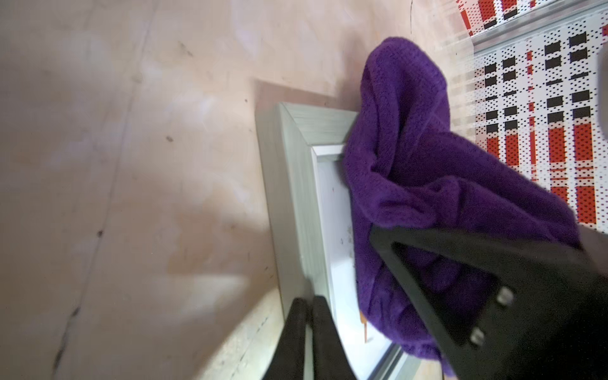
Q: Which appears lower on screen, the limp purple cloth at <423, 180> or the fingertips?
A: The fingertips are lower in the image.
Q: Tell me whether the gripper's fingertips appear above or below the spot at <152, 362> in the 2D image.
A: The gripper's fingertips appear above the spot at <152, 362> in the 2D image.
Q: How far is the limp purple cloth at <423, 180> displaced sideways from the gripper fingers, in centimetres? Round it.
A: Looks like 7 cm to the right.
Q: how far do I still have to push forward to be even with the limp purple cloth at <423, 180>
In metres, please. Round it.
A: 0.05 m.
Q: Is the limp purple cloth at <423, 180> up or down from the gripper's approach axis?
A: Shift up.
